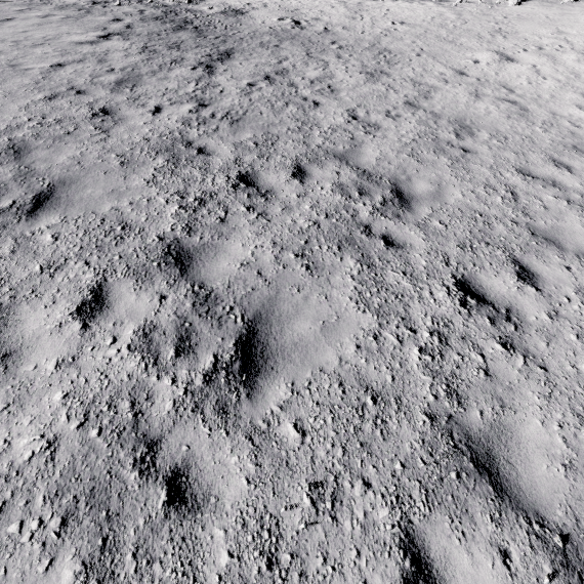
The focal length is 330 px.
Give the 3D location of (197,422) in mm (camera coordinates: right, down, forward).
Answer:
(-886, 1225, 3159)

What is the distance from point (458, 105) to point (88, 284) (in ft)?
33.9

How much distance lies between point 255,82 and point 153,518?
417 inches

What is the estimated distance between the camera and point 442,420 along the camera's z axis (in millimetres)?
3336

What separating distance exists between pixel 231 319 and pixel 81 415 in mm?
1662

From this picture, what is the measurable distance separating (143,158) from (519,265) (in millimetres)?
6690

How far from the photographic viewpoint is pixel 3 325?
3654 millimetres

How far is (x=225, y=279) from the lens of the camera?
14.1ft

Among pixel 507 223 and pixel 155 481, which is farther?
pixel 507 223

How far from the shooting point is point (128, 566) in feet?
8.24

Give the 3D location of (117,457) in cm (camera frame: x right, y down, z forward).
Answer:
(-151, 143, 294)

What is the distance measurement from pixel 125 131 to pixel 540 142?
374 inches

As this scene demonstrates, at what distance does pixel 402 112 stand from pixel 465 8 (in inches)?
707

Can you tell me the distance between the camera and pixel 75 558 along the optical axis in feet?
8.26

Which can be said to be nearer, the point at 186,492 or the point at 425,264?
the point at 186,492

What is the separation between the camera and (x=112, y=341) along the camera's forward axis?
3.61m

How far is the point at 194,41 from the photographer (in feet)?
40.5

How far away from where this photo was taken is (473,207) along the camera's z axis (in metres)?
5.78

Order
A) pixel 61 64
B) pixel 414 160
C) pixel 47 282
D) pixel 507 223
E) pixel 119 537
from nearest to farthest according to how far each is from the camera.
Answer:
1. pixel 119 537
2. pixel 47 282
3. pixel 507 223
4. pixel 414 160
5. pixel 61 64

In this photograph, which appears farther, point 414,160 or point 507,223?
point 414,160

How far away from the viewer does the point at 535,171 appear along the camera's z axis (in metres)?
6.72

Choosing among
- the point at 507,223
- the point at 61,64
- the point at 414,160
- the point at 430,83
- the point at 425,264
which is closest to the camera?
the point at 425,264

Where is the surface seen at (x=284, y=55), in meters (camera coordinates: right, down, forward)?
(-0.27, -8.79, 11.94)
